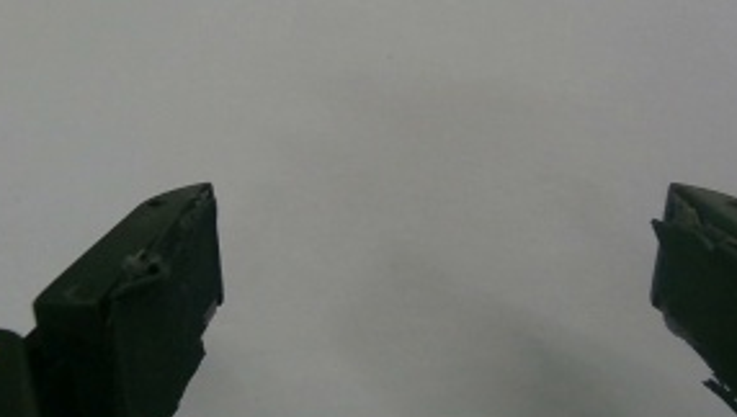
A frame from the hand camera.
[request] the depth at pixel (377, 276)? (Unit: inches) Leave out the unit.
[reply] 5.4
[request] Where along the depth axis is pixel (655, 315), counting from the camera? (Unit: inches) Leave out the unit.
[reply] 5.0
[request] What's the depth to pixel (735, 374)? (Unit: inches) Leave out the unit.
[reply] 3.0
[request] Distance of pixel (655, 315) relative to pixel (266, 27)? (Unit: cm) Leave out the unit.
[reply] 14.5
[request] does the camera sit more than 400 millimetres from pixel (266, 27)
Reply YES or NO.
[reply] NO.
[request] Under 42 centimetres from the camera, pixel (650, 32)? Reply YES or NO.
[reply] YES.
